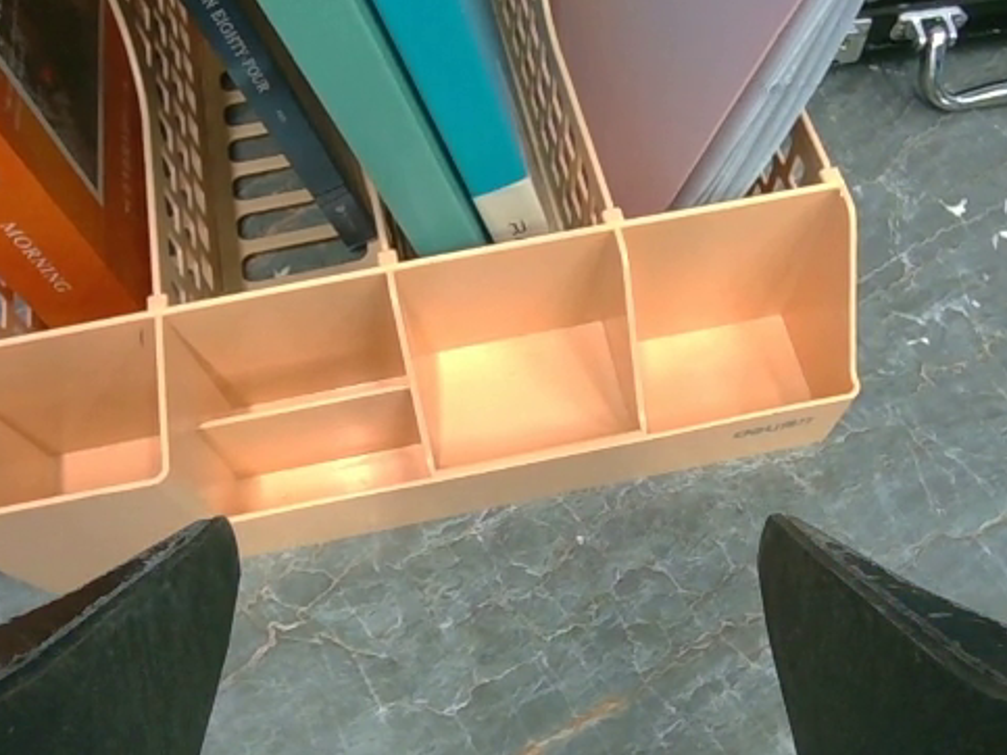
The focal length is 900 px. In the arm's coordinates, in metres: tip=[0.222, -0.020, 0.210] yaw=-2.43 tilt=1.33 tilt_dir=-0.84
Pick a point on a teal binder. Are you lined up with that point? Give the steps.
Teal binder: at (355, 86)
Spot straight below the gripper: (534, 715)
Offset right in the image ~ -0.043 m
Offset up in the image ~ 0.146 m
Image right, in the arm's axes = (cos(yaw), sin(yaw)) = (cos(-2.43), sin(-2.43)) = (-0.757, -0.653)
Image up, in the arm's axes = (-sin(yaw), cos(yaw)) = (0.653, -0.757)
Move = offset right * image right + offset up * image up = -0.043 * (-0.757, -0.653) + 0.146 * (0.653, -0.757) = (0.128, -0.082) m
Goal = tip + move = (0.222, -0.020) + (0.128, -0.082) = (0.350, -0.102) m
Distance to move = sqrt(0.128**2 + (-0.082)**2) = 0.152 m
Lined up (within 0.02 m)? 0.152 >= 0.02, so no
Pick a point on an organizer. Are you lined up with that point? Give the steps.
Organizer: at (380, 393)
Spot straight below the gripper: (534, 715)
Offset right in the image ~ -0.053 m
Offset up in the image ~ 0.107 m
Image right, in the arm's axes = (cos(yaw), sin(yaw)) = (cos(-2.43), sin(-2.43)) = (-0.757, -0.653)
Image up, in the arm's axes = (-sin(yaw), cos(yaw)) = (0.653, -0.757)
Move = offset right * image right + offset up * image up = -0.053 * (-0.757, -0.653) + 0.107 * (0.653, -0.757) = (0.110, -0.046) m
Goal = tip + move = (0.222, -0.020) + (0.110, -0.046) = (0.332, -0.066) m
Distance to move = sqrt(0.110**2 + (-0.046)**2) = 0.119 m
Lined up (within 0.02 m)? 0.119 >= 0.02, so no
